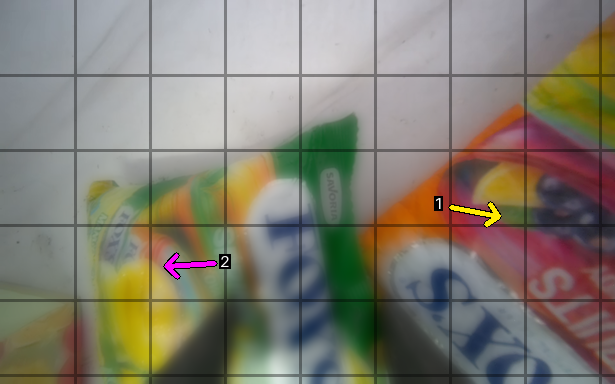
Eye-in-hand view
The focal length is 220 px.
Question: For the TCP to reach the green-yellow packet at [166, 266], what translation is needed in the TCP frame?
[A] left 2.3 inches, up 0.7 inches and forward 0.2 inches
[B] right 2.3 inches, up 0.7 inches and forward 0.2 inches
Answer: [A] left 2.3 inches, up 0.7 inches and forward 0.2 inches

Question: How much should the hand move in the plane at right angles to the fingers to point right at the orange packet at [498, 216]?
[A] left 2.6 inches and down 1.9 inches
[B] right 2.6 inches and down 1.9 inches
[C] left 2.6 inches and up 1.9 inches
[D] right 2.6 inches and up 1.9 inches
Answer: [D] right 2.6 inches and up 1.9 inches

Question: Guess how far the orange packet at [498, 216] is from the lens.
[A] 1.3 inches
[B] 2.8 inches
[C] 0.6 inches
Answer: [B] 2.8 inches

